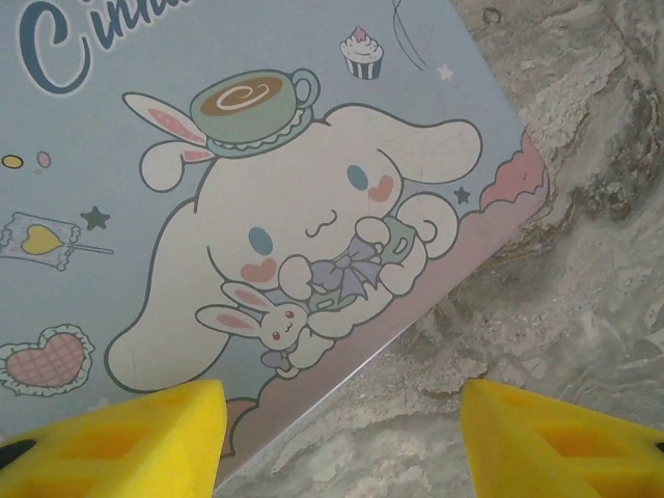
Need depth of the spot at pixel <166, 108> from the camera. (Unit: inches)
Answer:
Maybe 4.2 in.
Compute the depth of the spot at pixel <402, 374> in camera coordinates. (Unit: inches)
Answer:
The depth is 7.9 in.
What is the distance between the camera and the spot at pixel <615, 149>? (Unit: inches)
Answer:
10.4 in from the camera.
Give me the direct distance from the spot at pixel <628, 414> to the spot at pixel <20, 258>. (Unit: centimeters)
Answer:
About 30.9 cm apart.
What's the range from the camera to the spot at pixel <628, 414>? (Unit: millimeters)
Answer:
The camera is 245 mm from the spot at pixel <628, 414>.
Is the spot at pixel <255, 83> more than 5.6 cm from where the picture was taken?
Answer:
Yes.
